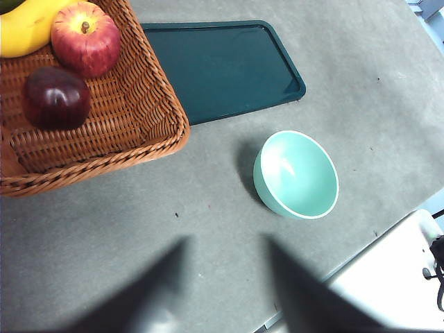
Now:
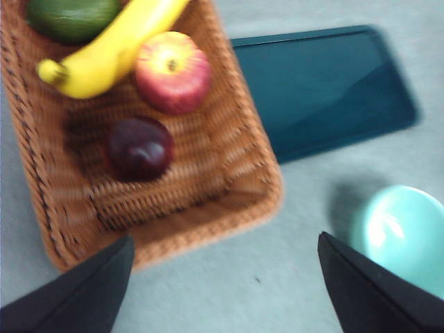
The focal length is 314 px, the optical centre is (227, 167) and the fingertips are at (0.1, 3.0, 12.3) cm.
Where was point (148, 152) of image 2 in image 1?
[65, 93]
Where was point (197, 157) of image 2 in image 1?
[114, 113]
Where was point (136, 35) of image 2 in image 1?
[52, 6]
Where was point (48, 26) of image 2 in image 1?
out of view
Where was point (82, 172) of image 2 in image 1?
[3, 124]
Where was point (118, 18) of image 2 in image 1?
out of view
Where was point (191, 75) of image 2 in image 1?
[102, 35]
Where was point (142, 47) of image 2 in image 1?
[57, 14]
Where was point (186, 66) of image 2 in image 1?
[97, 27]
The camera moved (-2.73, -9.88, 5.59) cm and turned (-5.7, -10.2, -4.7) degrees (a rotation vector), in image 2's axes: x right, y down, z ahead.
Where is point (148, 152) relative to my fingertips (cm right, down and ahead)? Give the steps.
Match in image 1: (65, 93)
Lens distortion: small
Corrected for the turn = (65, 93) rotated by (5.7, 10.2, 4.7) degrees = (134, 55)
Parallax in y = 55 - 152 = -97 px
Pixels from centre = 55 - 167 = -112 px
Depth = (focal length * move down - pixels from centre * move ahead) / parallax = (314 * (-9.88) - (-112) * 5.59) / (-97) = (-3102.32 - (-626.08)) / (-97) = -2476.24 / (-97) = 25.5 cm
Right of the camera = (x - centre x) * depth / focal length = (148 - 227) * 25.5 / 314 = -6.4 cm
Down from the camera = (y - centre y) * depth / focal length = (152 - 167) * 25.5 / 314 = -1.2 cm
Offset = (right, down, depth) - fingertips = (-6.4, -1.2, 25.5) - (0.1, 3.0, 12.3) = (-6.5, -4.2, 13.2) cm
Would closing now pinch that exact spot? no
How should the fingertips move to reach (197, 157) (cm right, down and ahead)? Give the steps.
Match in image 1: (114, 113)
Lens distortion: small
Corrected for the turn = (114, 113) rotated by (5.7, 10.2, 4.7) degrees = (178, 77)
Parallax in y = 77 - 157 = -80 px
Pixels from centre = 77 - 167 = -90 px
Depth = (focal length * move down - pixels from centre * move ahead) / parallax = (314 * (-9.88) - (-90) * 5.59) / (-80) = (-3102.32 - (-503.1)) / (-80) = -2599.22 / (-80) = 32.5 cm
Right of the camera = (x - centre x) * depth / focal length = (197 - 227) * 32.5 / 314 = -3.1 cm
Down from the camera = (y - centre y) * depth / focal length = (157 - 167) * 32.5 / 314 = -1.0 cm
Offset = (right, down, depth) - fingertips = (-3.1, -1.0, 32.5) - (0.1, 3.0, 12.3) = (-3.2, -4.0, 20.2) cm
Would closing now pinch that exact spot? no
